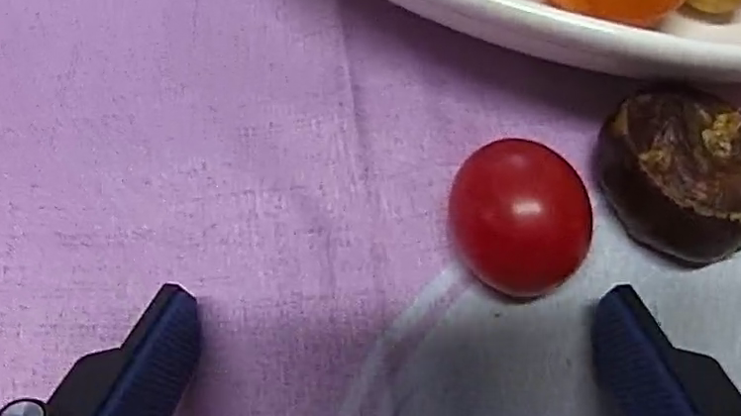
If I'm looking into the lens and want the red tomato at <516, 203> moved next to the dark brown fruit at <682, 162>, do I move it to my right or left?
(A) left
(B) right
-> (A) left
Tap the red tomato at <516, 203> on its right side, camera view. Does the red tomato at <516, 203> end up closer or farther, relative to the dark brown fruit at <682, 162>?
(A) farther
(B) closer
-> (A) farther
